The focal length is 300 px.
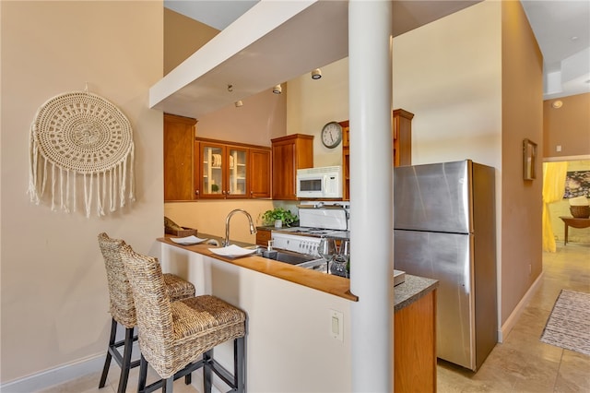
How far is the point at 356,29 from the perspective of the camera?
1135 mm

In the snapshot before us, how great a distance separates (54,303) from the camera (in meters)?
2.13

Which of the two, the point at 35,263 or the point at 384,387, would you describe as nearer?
the point at 384,387

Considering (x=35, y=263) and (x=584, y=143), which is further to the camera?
(x=584, y=143)

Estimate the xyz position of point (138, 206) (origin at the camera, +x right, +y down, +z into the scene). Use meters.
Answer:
(-1.34, 0.08, 2.52)

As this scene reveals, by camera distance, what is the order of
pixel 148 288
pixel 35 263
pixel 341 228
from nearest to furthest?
1. pixel 148 288
2. pixel 35 263
3. pixel 341 228

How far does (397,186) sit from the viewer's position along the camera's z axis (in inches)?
107

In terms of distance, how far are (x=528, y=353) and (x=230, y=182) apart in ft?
12.6

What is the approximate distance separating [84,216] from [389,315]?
89.8 inches

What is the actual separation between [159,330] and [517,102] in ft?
13.6

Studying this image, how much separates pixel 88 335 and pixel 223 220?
2234 mm

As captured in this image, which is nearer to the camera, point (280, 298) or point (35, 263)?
point (280, 298)

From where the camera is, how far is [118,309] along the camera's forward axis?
1.92 meters

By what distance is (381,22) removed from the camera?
1.11 m

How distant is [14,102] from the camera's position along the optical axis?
1.96 metres

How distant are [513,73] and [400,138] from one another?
1.39 metres

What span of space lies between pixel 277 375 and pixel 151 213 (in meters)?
1.77

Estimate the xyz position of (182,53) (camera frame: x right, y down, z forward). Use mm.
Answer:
(-1477, -1891, 3893)

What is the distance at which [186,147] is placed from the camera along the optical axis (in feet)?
11.0

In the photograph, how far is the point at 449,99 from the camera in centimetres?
321

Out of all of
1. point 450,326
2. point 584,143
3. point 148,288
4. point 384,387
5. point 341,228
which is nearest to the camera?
point 384,387

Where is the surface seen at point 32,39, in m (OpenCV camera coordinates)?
(-1.80, -1.08, 2.02)

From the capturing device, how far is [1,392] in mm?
1926
